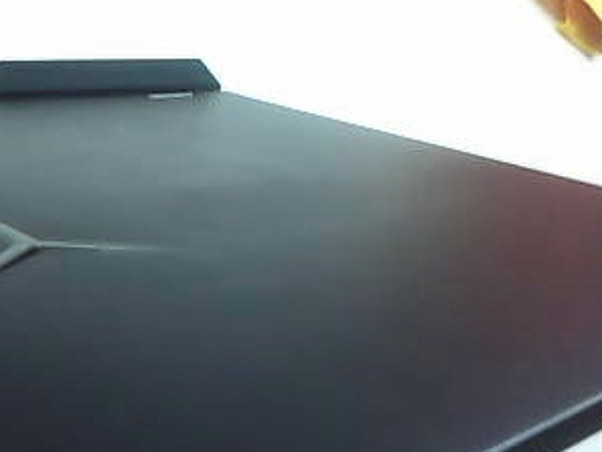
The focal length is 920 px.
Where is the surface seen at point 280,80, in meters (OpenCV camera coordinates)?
(-0.010, -0.074, 0.462)

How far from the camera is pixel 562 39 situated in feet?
2.242

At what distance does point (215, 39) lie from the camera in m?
0.443

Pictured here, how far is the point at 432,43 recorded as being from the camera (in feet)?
1.866

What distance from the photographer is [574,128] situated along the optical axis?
633 millimetres

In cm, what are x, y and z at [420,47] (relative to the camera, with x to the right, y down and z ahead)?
(7.2, -10.8, 55.8)

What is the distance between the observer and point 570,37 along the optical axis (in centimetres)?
69.2

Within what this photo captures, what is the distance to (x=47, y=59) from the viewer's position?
372mm

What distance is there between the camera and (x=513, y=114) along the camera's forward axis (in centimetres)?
59.2

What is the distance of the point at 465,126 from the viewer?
551 mm

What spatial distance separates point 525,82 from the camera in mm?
621
